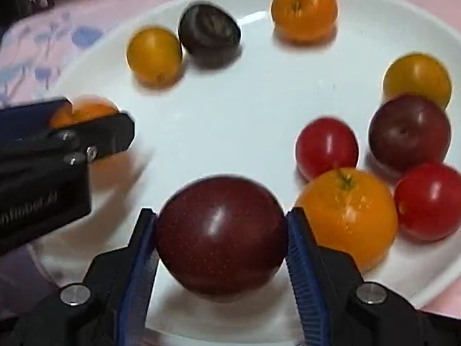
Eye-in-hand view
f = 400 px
Input: Set the gripper width for the brown round fruit at pixel column 221, row 232: how wide is it, in inches? Tell me briefly.
Output: 1.5 in or so.
